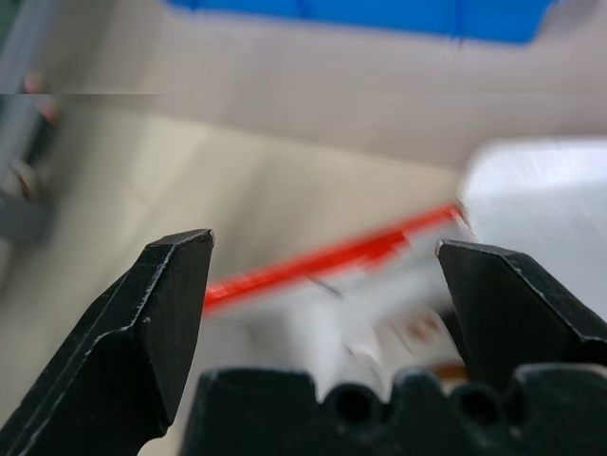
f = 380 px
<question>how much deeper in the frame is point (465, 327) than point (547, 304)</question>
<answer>2.5 cm</answer>
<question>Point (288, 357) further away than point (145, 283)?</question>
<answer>yes</answer>
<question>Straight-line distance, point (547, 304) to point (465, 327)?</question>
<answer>2.7 cm</answer>
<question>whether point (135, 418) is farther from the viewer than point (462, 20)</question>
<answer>no</answer>
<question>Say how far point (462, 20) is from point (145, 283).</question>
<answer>24.1 cm</answer>
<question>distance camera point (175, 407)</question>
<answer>6.9 cm</answer>
